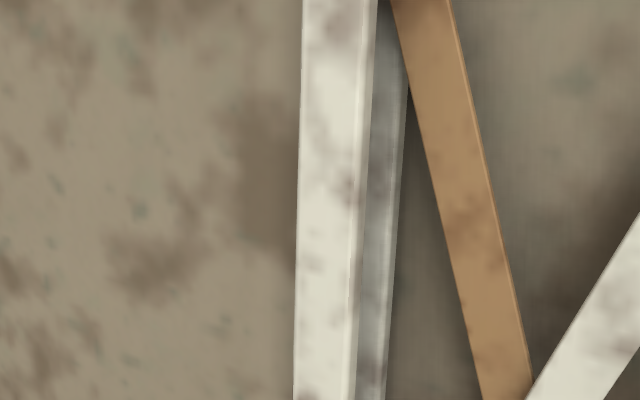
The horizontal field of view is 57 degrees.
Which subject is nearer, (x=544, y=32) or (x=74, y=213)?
(x=544, y=32)

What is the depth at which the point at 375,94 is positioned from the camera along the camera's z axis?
0.554 ft

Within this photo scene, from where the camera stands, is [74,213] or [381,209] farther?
[74,213]

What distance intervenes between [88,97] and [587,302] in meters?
0.198

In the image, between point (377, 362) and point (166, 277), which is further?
point (166, 277)

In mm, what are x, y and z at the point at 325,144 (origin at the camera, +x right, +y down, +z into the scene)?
(1, -14, 150)

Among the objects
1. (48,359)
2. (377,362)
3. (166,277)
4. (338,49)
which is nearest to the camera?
(338,49)

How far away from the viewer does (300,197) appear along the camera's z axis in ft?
0.514

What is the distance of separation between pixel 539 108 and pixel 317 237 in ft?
0.231

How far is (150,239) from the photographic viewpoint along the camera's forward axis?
0.242m

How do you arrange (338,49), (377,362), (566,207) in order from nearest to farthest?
(338,49), (566,207), (377,362)

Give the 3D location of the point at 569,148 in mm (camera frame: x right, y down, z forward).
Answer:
(68, -14, 161)

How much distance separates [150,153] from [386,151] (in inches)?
4.13

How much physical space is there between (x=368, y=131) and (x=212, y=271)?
108mm

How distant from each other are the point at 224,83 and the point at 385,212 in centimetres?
7.7

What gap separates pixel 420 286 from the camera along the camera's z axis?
19.1 cm

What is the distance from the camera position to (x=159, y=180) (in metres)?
0.233

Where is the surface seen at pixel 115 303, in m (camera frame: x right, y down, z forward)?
(-0.090, 0.046, 0.261)

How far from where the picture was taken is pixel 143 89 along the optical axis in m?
0.226

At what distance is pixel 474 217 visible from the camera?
15.5 centimetres

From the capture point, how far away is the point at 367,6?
0.137 meters

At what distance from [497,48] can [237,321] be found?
138 mm

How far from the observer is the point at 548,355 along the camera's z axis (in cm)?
17.7
